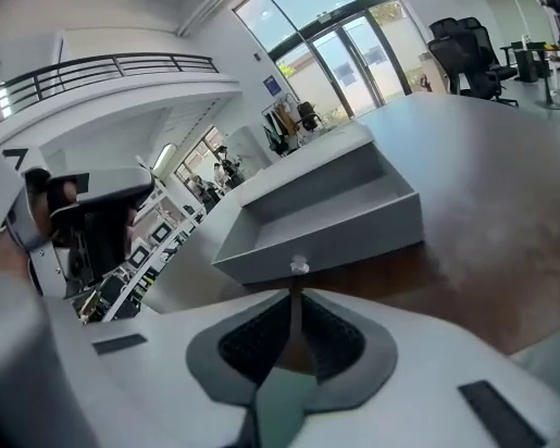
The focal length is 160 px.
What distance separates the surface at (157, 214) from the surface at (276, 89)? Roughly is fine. 377 centimeters or so.
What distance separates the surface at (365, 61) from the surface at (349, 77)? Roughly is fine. 58 centimeters or so.
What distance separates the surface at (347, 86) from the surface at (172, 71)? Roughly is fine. 399 centimeters or so.
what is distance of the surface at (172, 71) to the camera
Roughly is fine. 216 centimeters or so.
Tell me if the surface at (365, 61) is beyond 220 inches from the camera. No
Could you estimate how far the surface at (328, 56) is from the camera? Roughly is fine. It's roughly 261 centimeters from the lens.
